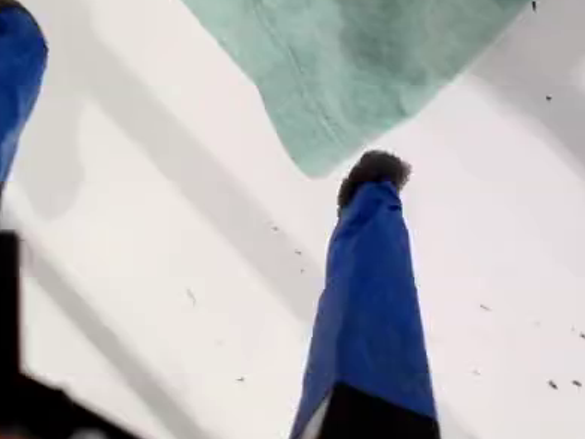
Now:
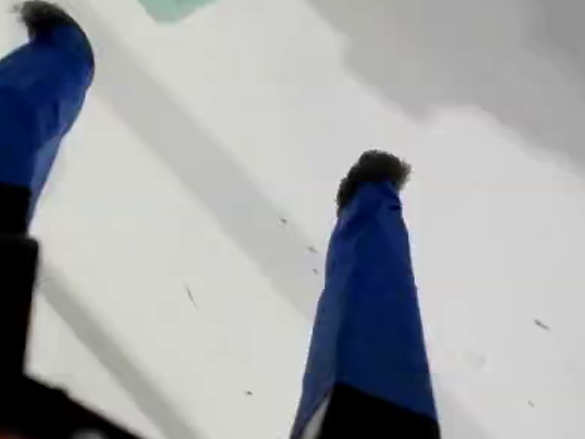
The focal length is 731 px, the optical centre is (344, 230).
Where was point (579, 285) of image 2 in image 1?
[510, 273]
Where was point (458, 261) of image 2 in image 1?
[417, 257]
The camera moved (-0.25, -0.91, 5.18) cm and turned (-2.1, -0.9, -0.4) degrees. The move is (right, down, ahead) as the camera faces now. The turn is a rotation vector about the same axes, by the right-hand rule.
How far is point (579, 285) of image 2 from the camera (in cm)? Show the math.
Same point in image 1: (510, 273)
Lens distortion: small
Without the rotation = (510, 273) rotated by (2.1, 0.9, 0.4) degrees = (522, 247)
Shift in x = 522 - 579 = -57 px
Pixels from centre = 522 - 344 = 178 px
Depth = (focal length * move right - pixels from centre * move ahead) / shift = (731 * (-0.25) - 178 * 5.18) / (-57) = (-182.75 - 922.04) / (-57) = -1104.79 / (-57) = 19.4 cm
